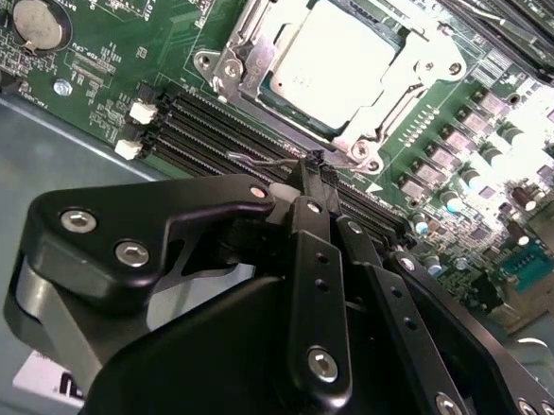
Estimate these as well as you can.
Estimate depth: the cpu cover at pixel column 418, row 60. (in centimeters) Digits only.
15.4
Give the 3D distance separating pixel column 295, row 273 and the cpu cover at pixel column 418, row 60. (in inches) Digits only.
4.6
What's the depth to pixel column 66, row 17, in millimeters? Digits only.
158
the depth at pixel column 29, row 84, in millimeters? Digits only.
176
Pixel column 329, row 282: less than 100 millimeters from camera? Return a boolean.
True
